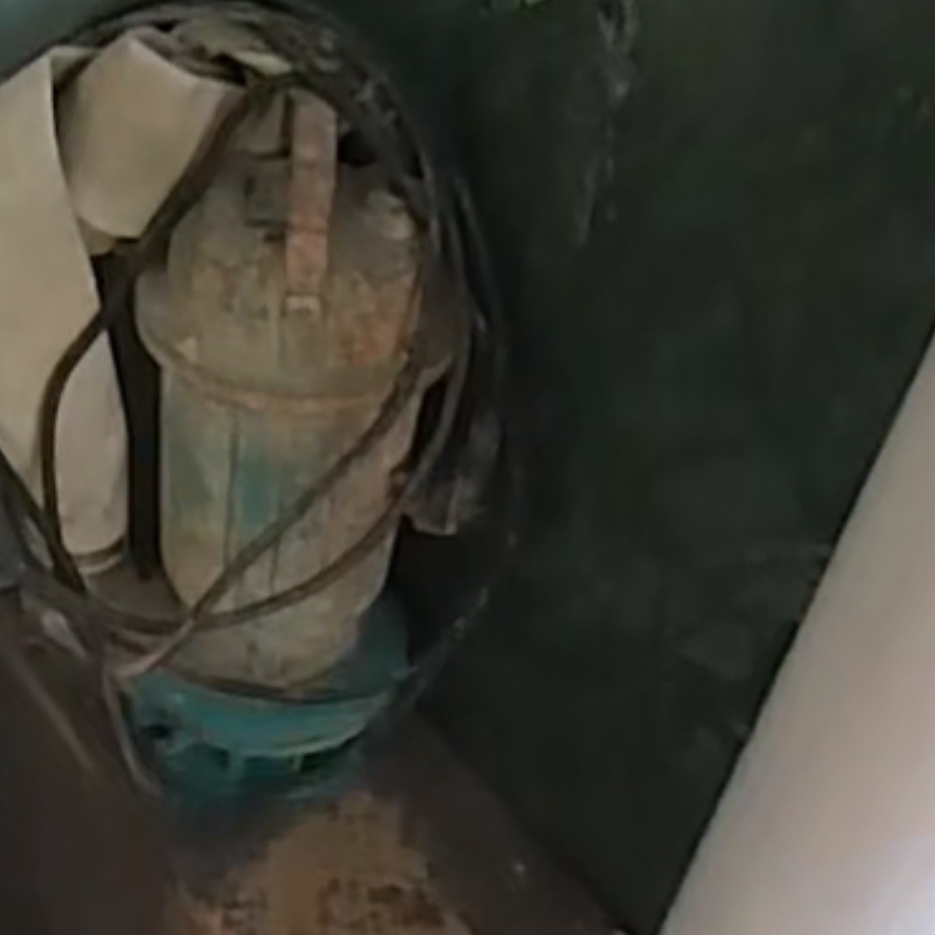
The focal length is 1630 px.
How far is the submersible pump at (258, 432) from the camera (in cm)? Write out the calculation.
Edges: (297, 88), (284, 789)
Actual size ≈ 34.6 cm
Size in pixels = √((297 - 284)² + (789 - 88)²) = 701 px
Depth = focal length × actual size / size in pixels = 1630 × 34.6 / 701 = 80.5 cm
